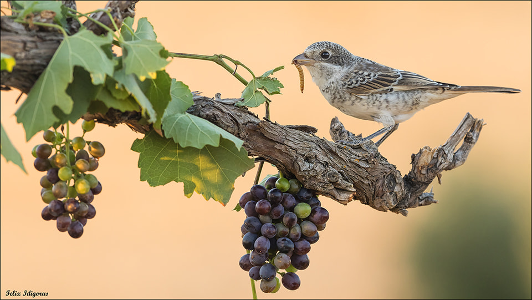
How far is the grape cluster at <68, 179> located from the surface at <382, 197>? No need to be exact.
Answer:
32 cm
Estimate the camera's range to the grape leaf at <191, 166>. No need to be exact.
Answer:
59 cm
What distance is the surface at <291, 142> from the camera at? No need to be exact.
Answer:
64 cm
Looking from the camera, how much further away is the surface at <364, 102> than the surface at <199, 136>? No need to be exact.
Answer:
33 cm
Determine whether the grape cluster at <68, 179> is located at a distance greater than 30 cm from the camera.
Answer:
yes
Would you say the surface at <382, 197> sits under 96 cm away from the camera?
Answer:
yes
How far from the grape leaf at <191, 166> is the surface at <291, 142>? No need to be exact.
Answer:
10 cm
